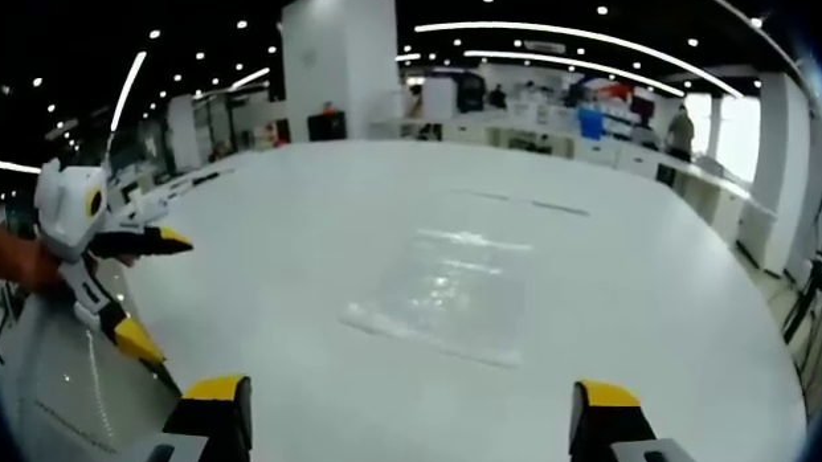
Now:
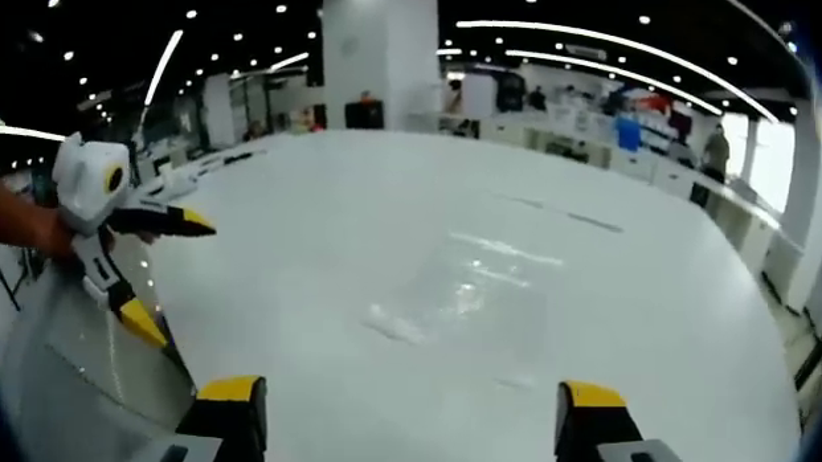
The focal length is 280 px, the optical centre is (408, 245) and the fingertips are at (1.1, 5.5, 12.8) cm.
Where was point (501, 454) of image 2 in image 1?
[494, 438]
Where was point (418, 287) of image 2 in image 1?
[393, 284]
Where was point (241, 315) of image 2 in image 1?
[223, 327]
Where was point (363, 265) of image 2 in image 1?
[336, 268]
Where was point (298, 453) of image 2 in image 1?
[288, 453]
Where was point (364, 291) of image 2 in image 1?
[340, 292]
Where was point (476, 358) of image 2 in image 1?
[457, 345]
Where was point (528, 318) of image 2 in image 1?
[504, 303]
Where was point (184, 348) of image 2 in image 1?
[170, 365]
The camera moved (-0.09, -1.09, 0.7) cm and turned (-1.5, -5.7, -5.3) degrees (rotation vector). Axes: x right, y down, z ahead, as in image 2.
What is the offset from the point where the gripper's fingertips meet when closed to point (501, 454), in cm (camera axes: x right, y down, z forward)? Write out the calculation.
Match in image 1: (494, 438)
Lens distortion: too large to triangulate
Depth: about 14.3 cm
Right of the camera: about 6.2 cm
Down from the camera: about 14.2 cm
Offset = (right, down, depth) - fingertips = (6.2, 14.2, 14.3) - (1.1, 5.5, 12.8) = (5.1, 8.7, 1.5) cm
Between the fingers? no
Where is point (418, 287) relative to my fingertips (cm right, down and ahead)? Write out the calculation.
Match in image 1: (393, 284)
Lens distortion: too large to triangulate
Depth: about 30.1 cm
Right of the camera = (x - centre x) * depth / focal length = (418 - 408) * 30.1 / 280 = 1.1 cm
Down from the camera = (y - centre y) * depth / focal length = (287 - 245) * 30.1 / 280 = 4.5 cm
Offset = (right, down, depth) - fingertips = (1.1, 4.5, 30.1) - (1.1, 5.5, 12.8) = (0.0, -1.0, 17.3) cm
Between the fingers? no
